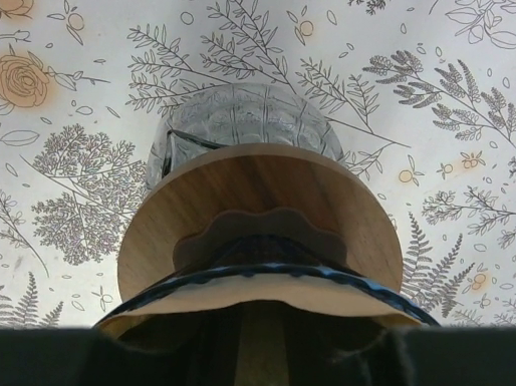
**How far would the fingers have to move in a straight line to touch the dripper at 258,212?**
3.4 centimeters.

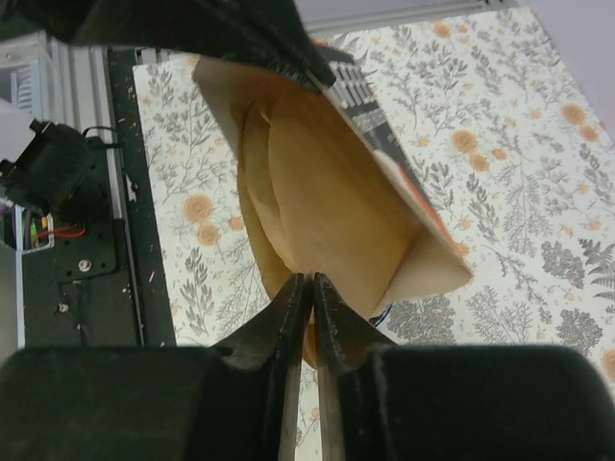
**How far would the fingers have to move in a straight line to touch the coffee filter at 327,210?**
4.1 centimeters.

